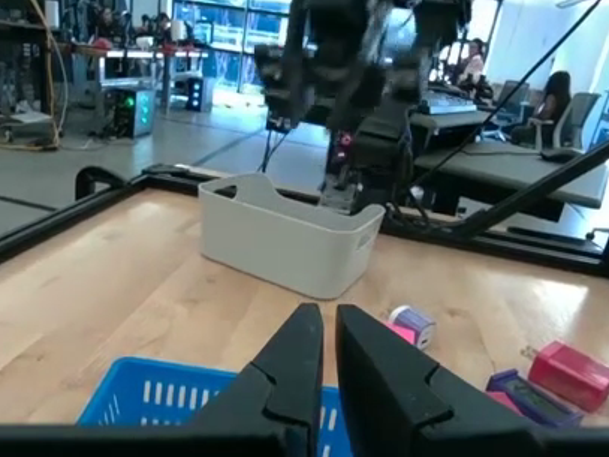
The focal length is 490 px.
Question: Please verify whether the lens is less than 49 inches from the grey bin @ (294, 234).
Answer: Yes

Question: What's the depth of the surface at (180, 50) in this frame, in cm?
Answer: 442.8

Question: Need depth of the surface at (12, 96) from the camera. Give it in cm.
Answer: 378.8

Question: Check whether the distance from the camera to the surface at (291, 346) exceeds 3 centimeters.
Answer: Yes

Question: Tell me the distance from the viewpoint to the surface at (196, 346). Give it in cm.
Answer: 40.7

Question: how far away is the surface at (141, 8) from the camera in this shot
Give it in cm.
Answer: 429.0

